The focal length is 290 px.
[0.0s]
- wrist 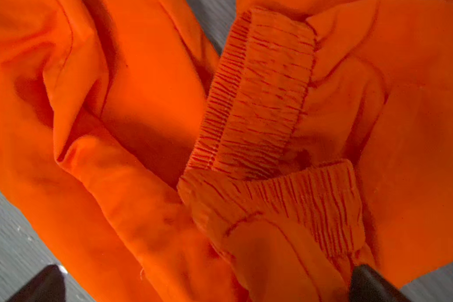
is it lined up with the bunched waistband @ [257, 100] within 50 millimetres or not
yes
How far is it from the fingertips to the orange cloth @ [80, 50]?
Distance is 156 millimetres.
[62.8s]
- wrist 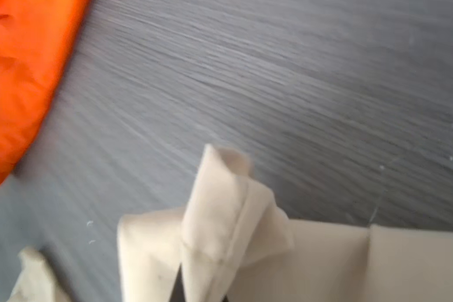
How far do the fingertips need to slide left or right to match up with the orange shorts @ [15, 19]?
Best guess: 193 millimetres left.
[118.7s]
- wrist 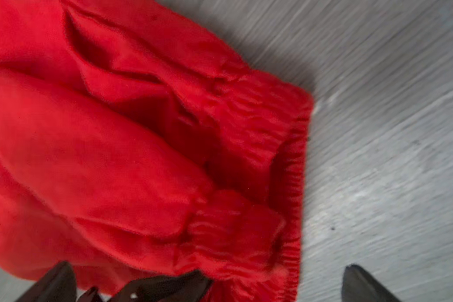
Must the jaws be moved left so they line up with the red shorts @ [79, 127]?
yes
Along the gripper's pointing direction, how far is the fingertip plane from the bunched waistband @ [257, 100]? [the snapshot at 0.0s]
About 104 millimetres, forward only.
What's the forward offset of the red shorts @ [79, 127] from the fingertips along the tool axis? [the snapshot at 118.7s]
About 107 millimetres, forward only.
